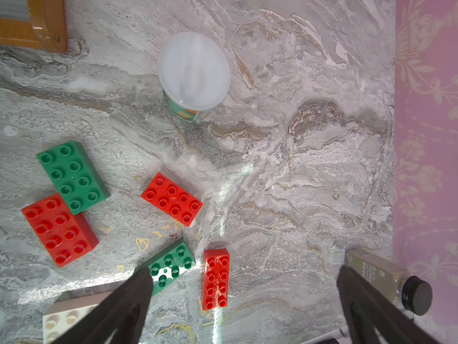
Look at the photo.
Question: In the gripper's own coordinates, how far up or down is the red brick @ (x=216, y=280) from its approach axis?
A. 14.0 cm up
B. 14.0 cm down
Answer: B. 14.0 cm down

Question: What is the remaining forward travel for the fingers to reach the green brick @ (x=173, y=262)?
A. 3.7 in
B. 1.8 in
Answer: A. 3.7 in

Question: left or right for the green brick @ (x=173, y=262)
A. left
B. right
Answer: A. left

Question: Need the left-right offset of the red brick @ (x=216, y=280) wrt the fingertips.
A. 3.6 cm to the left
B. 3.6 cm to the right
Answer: A. 3.6 cm to the left

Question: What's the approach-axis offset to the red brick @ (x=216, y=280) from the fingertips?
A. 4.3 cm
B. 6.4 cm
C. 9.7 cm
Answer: C. 9.7 cm

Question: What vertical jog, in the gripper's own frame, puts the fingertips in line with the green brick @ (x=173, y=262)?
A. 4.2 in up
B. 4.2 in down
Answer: B. 4.2 in down

